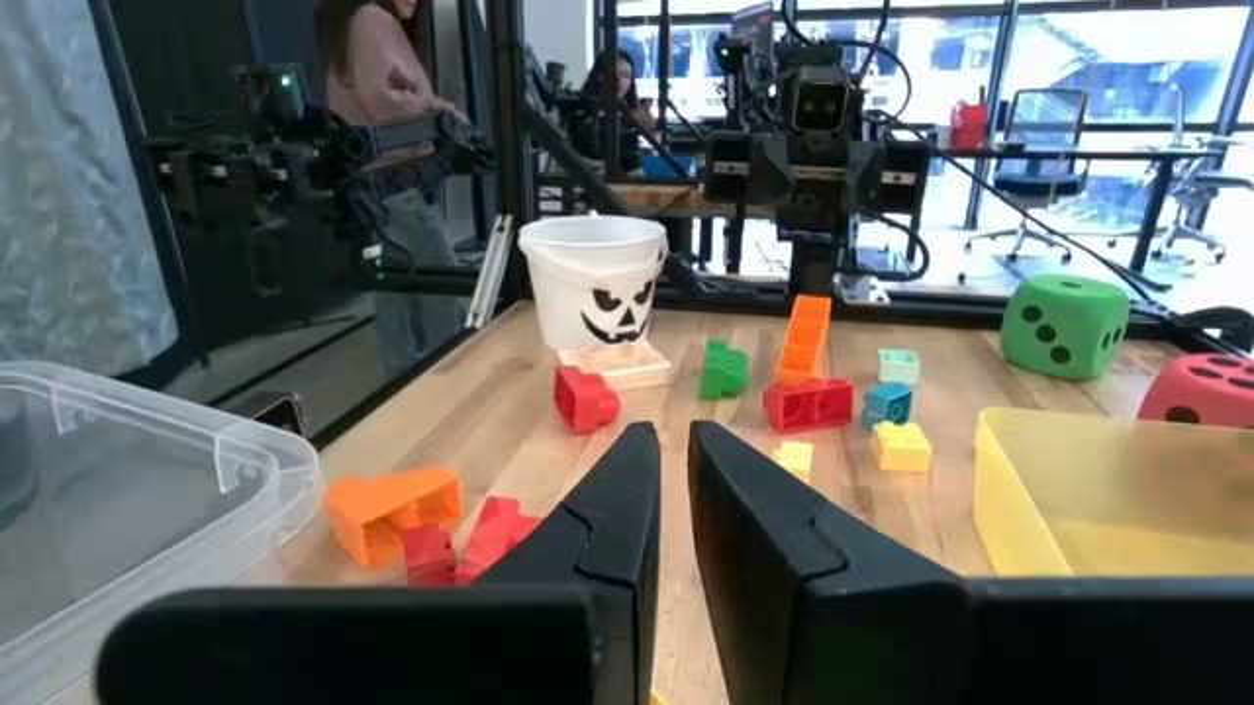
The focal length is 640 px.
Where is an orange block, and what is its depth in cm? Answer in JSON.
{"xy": [385, 506], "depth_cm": 35.1}
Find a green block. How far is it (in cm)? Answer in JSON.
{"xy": [1064, 324], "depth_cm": 56.2}
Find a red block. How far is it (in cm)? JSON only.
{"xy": [812, 404], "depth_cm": 48.9}
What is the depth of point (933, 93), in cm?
450.6
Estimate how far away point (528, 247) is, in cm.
61.2
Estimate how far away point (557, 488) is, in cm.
42.2
